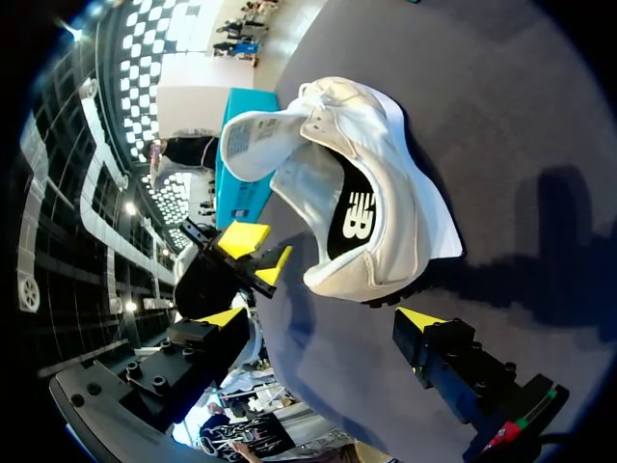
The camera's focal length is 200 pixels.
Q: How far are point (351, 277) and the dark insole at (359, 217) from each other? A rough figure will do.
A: 60 mm
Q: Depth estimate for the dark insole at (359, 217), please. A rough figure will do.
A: 162 mm
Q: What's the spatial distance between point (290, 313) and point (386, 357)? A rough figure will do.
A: 308 mm
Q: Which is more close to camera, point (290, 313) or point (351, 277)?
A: Point (351, 277)
